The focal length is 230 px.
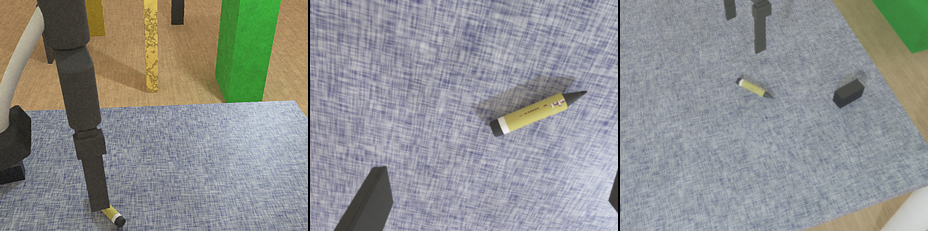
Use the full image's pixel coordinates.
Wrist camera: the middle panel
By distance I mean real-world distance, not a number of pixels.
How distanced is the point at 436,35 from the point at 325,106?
12.3 cm

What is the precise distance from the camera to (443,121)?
8.59 inches

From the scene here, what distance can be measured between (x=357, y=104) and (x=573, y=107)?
0.651 ft

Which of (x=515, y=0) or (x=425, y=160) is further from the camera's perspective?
(x=425, y=160)

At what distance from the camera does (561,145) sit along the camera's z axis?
226mm

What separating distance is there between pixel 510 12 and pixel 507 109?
8.2 cm

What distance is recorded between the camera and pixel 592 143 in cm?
22.5

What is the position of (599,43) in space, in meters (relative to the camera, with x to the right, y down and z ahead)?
(0.109, -0.058, 0.186)

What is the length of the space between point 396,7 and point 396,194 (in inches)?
7.50

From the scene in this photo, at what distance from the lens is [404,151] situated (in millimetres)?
233

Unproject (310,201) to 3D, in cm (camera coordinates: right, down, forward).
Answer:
(-17.6, 9.9, 26.4)

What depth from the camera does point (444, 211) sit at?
0.873 ft

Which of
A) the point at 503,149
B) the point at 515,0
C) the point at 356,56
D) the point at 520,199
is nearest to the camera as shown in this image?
the point at 515,0

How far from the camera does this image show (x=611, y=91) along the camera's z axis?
0.664 ft

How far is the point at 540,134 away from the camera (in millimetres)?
221

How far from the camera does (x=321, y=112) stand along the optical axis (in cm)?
21.7
